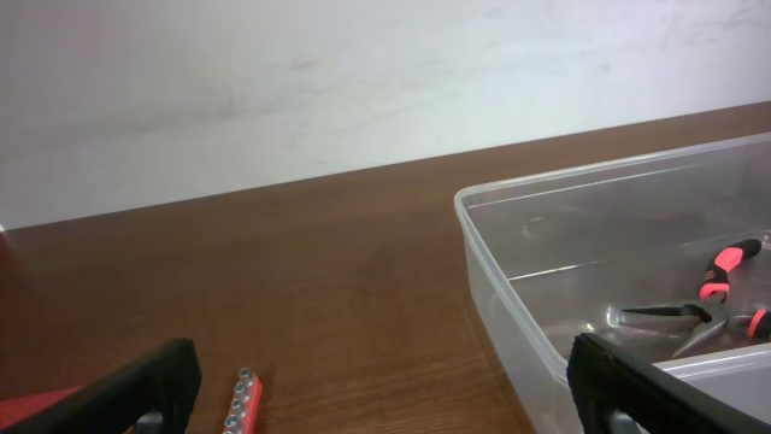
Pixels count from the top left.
Would you say the pliers is left or right of the gripper?
A. right
B. left
A.
how far in front of the tool tip is the pliers, along the approach
A. 15.1 centimetres
B. 26.9 centimetres
A.
